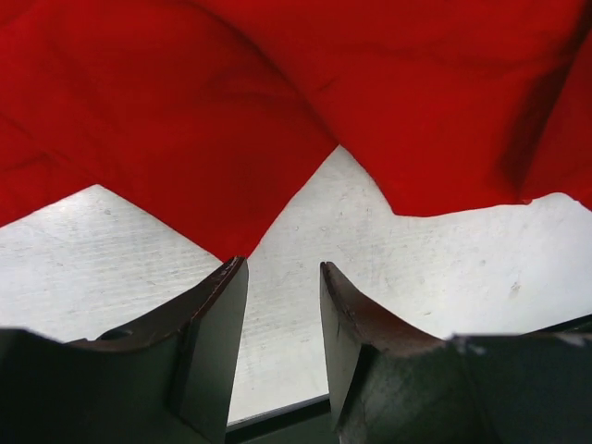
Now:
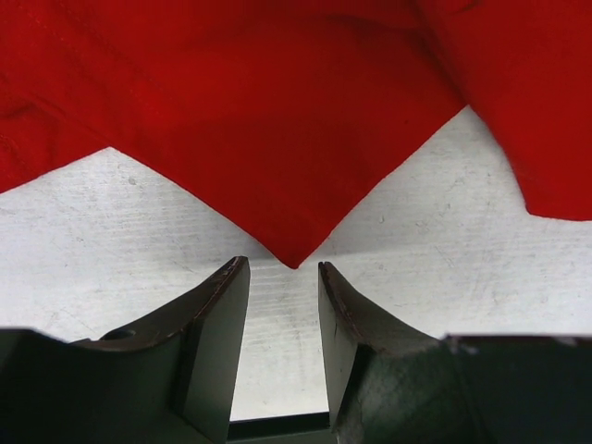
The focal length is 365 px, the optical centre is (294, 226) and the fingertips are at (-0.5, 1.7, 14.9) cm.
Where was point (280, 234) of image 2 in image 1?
[224, 245]
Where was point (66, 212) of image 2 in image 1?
[50, 242]
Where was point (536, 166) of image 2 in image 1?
[390, 180]
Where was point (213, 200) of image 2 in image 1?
[173, 221]
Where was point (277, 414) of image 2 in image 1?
[244, 417]
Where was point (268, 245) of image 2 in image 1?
[217, 254]
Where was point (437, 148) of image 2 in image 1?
[326, 173]
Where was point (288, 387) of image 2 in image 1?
[239, 387]
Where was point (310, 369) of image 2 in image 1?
[257, 366]
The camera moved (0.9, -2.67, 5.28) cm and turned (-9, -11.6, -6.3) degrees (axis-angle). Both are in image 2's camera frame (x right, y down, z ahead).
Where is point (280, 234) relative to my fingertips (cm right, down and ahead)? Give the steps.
Match in image 1: (224, 245)
Lens distortion: small
Without the rotation = (224, 245) rotated by (9, 11.6, 6.3) degrees = (300, 184)
Disparity in y = 184 - 234 = -50 px
Pixels from centre = 184 - 226 = -42 px
Depth = (focal length × move down - pixels from centre × move ahead) / disparity = (365 × (-2.67) - (-42) × 5.28) / (-50) = (-974.55 - (-221.76)) / (-50) = -752.79 / (-50) = 15.1 cm
Right of the camera = (x - centre x) × depth / focal length = (280 - 294) × 15.1 / 365 = -0.6 cm
Down from the camera = (y - centre y) × depth / focal length = (234 - 226) × 15.1 / 365 = 0.3 cm
From the fingertips = (right, down, depth) - fingertips = (-0.6, 0.3, 15.1) - (-0.5, 1.7, 14.9) = (-0.1, -1.4, 0.2) cm
Between the fingers? maybe
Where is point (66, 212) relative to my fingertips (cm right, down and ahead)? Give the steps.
Match in image 1: (50, 242)
Lens distortion: small
Without the rotation = (50, 242) rotated by (9, 11.6, 6.3) degrees = (146, 165)
Disparity in x = 146 - 66 = 80 px
Pixels from centre = 146 - 294 = -148 px
Depth = (focal length × move right - pixels from centre × move ahead) / disparity = (365 × 0.9 - (-148) × 5.28) / 80 = (328.5 - (-781.44)) / 80 = 1109.94 / 80 = 13.9 cm
Right of the camera = (x - centre x) × depth / focal length = (66 - 294) × 13.9 / 365 = -8.7 cm
Down from the camera = (y - centre y) × depth / focal length = (212 - 226) × 13.9 / 365 = -0.5 cm
From the fingertips = (right, down, depth) - fingertips = (-8.7, -0.5, 13.9) - (-0.5, 1.7, 14.9) = (-8.2, -2.2, -1.0) cm
Between the fingers? no
